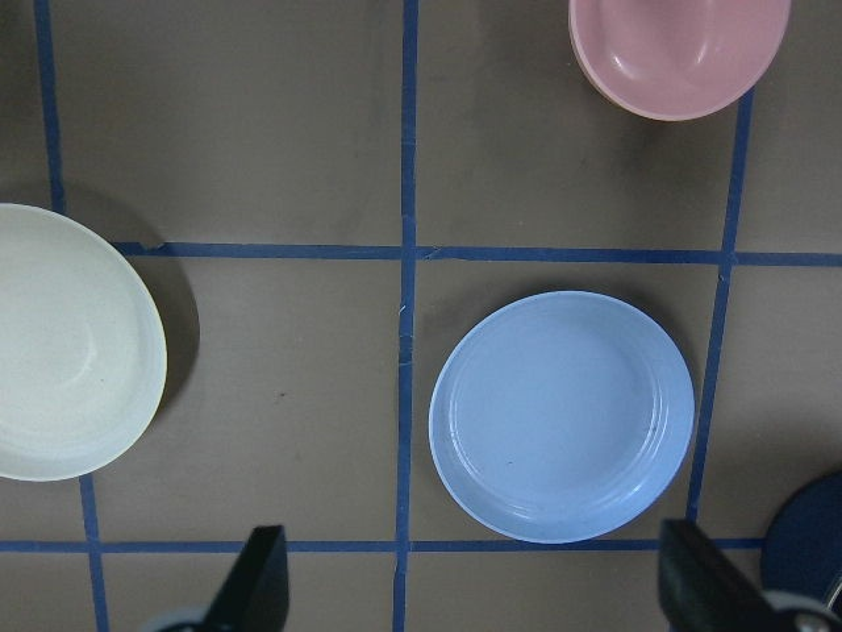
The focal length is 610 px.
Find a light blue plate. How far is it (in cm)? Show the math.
Pixel: (562, 416)
Endpoints: (428, 417), (693, 417)
Apparent size = 693 - 428 = 265 px
Actual size ~ 20.0 cm
Depth = focal length * actual size / apparent size = 610 * 20.0 / 265 = 46.0 cm
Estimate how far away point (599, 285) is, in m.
0.460
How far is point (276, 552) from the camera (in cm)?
13.6
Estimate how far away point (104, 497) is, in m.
0.480
